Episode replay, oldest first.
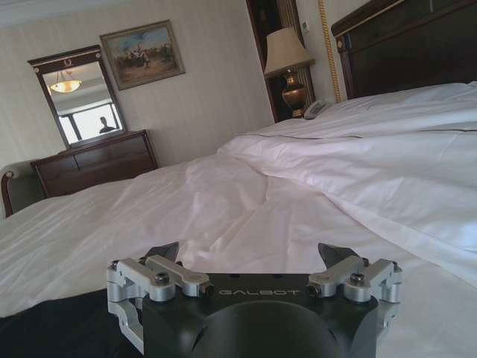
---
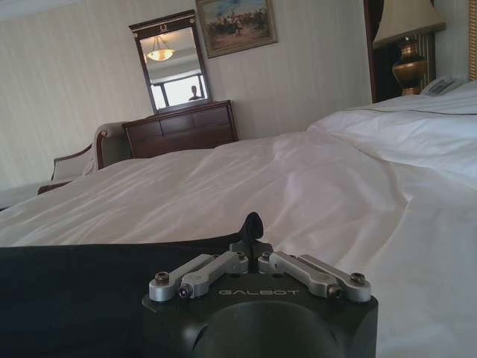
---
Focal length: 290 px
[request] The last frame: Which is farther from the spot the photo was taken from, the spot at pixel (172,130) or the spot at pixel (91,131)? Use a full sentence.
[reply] When the spot at pixel (172,130) and the spot at pixel (91,131) are compared by camera distance, the farther is the spot at pixel (91,131).
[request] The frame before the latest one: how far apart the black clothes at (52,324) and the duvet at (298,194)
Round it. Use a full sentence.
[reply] A straight line from the black clothes at (52,324) to the duvet at (298,194) would be 48 cm long.
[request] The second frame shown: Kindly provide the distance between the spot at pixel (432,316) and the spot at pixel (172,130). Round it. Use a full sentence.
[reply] The actual distance between the spot at pixel (432,316) and the spot at pixel (172,130) is close to 297 cm.
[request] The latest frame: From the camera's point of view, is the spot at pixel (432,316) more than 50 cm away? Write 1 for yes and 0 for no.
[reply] 0
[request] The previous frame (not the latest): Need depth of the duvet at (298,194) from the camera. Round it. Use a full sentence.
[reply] The duvet at (298,194) appears at a camera distance of 63 cm.
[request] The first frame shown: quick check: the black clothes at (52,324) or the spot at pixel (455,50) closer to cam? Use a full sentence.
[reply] Between the black clothes at (52,324) and the spot at pixel (455,50), the one that comes first in depth is the black clothes at (52,324).
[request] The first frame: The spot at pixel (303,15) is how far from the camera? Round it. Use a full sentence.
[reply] The camera's distance to the spot at pixel (303,15) comes out to 240 cm.
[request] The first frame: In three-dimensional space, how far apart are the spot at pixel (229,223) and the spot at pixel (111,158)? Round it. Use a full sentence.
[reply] The actual distance between the spot at pixel (229,223) and the spot at pixel (111,158) is close to 274 cm.
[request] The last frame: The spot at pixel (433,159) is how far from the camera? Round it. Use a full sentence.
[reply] From where the picture was taken, the spot at pixel (433,159) is about 51 cm away.
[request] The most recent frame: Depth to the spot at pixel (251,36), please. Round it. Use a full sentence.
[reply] The distance from the camera to the spot at pixel (251,36) is 319 cm.
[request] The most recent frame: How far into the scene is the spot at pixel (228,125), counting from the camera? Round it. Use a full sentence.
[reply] The spot at pixel (228,125) appears at a camera distance of 296 cm.
